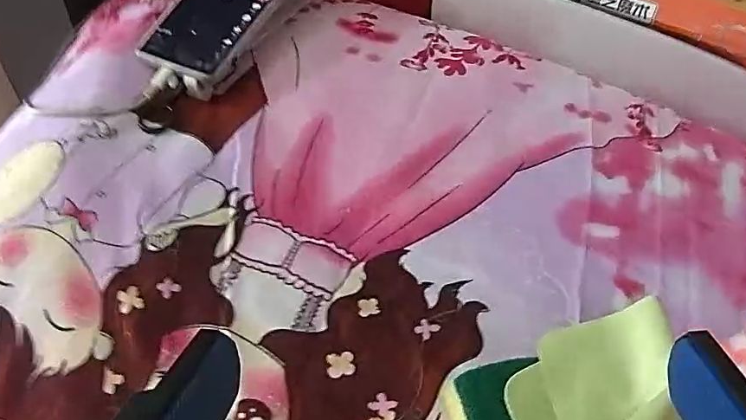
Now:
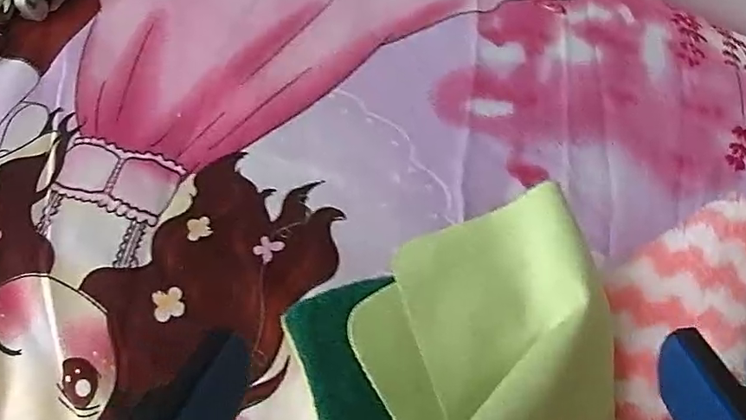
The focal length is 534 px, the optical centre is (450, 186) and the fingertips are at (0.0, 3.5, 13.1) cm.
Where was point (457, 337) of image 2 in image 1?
[580, 405]
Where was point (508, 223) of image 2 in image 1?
[621, 323]
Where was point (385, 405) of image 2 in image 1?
out of view
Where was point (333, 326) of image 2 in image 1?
[493, 391]
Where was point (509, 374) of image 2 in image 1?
out of view
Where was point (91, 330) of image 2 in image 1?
[268, 378]
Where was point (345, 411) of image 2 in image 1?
out of view
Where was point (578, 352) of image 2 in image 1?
out of view
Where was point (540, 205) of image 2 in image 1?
[645, 310]
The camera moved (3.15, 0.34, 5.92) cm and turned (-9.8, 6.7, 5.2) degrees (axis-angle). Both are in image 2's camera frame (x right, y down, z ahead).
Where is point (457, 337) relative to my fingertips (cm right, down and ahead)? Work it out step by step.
Match in image 1: (580, 405)
Lens distortion: too large to triangulate
Depth ≈ 14.7 cm
Right of the camera = (x − centre x) × depth / focal length = (457 − 450) × 14.7 / 534 = 0.2 cm
Down from the camera = (y − centre y) × depth / focal length = (337 − 186) × 14.7 / 534 = 4.2 cm
Offset = (right, down, depth) − fingertips = (0.2, 4.2, 14.7) − (0.0, 3.5, 13.1) = (0.2, 0.7, 1.6) cm
Between the fingers? maybe
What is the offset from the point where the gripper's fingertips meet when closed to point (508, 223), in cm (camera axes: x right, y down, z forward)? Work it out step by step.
Match in image 1: (621, 323)
Lens distortion: too large to triangulate
Depth ≈ 16.3 cm
Right of the camera = (x − centre x) × depth / focal length = (508 − 450) × 16.3 / 534 = 1.8 cm
Down from the camera = (y − centre y) × depth / focal length = (223 − 186) × 16.3 / 534 = 1.1 cm
Offset = (right, down, depth) − fingertips = (1.8, 1.1, 16.3) − (0.0, 3.5, 13.1) = (1.8, -2.4, 3.2) cm
Between the fingers? no
